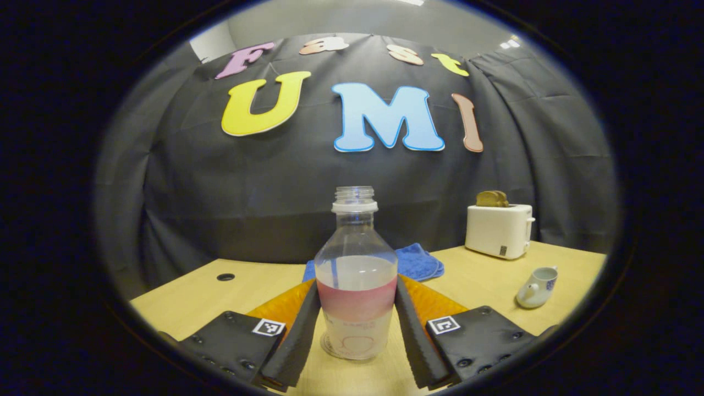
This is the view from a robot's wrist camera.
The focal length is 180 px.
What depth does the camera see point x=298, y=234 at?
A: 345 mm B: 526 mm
A: 345 mm
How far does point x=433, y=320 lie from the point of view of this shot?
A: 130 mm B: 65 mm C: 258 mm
B: 65 mm
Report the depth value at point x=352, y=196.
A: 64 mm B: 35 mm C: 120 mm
C: 120 mm
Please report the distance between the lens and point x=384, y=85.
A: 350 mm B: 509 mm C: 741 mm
A: 350 mm
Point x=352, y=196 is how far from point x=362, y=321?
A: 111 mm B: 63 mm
A: 111 mm
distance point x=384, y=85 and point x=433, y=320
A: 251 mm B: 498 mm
B: 498 mm
